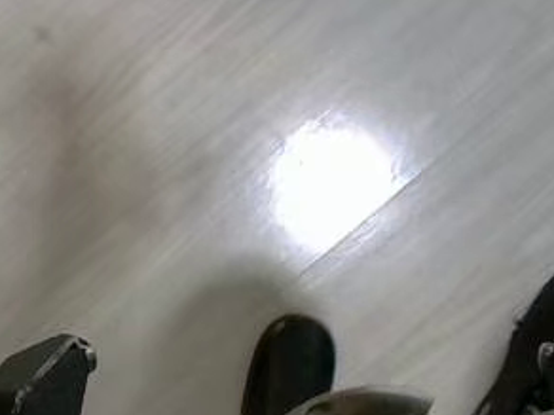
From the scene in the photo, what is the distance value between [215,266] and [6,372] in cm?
54.1

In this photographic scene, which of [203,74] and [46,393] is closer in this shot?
[46,393]

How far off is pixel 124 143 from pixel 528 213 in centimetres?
33.3

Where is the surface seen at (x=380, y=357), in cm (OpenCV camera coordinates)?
(8.6, 12.5, 63.9)

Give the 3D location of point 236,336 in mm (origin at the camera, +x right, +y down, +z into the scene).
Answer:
(-34, 107, 634)

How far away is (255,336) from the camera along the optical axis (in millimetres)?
635

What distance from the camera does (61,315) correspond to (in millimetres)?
621

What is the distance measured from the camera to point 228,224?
0.631 metres

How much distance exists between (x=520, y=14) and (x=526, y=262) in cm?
20.2

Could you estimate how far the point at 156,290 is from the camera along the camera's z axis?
0.627m

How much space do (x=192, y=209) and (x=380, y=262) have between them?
0.160 metres

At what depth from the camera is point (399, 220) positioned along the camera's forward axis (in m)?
0.635

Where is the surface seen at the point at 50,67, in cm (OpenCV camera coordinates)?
(-17.7, -10.9, 61.1)

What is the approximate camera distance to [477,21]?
63.2cm

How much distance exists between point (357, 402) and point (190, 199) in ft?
1.134

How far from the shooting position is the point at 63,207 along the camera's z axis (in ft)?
2.017

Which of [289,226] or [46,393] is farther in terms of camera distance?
[289,226]

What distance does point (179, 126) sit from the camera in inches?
24.43

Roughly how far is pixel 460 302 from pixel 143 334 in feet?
0.862

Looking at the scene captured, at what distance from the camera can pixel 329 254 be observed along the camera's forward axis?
634 mm

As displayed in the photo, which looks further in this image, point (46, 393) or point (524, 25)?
point (524, 25)
